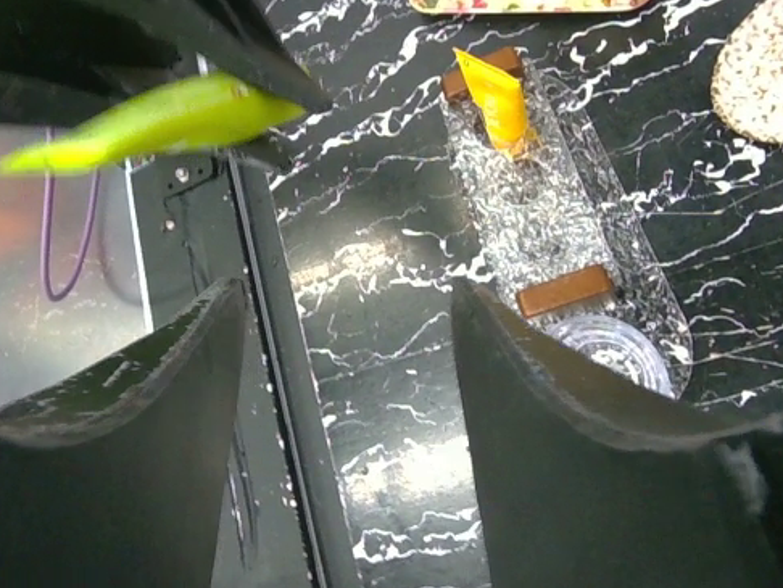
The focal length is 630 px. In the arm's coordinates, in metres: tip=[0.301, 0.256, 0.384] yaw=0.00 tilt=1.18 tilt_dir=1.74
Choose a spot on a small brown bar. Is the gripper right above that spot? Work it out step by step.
Small brown bar: pixel (590, 282)
Going straight down, the gripper lands at: (551, 360)
Offset right in the image ≈ 0.038 m
Offset up in the image ≈ 0.044 m
Image right, in the arm's axes = (cos(yaw), sin(yaw)) = (cos(0.00), sin(0.00)) = (1.000, 0.000)
Image up, in the arm's axes = (-sin(yaw), cos(yaw)) = (0.000, 1.000)
Move = offset right × image right + offset up × image up = 0.038 × (1.000, 0.000) + 0.044 × (0.000, 1.000) = (0.038, 0.044) m
Target = tip + move = (0.301, 0.256) + (0.038, 0.044) = (0.339, 0.300) m
Length of the move = √(0.038² + 0.044²) = 0.058 m
Lined up (within 0.02 m)? 0.058 ≥ 0.02, so no
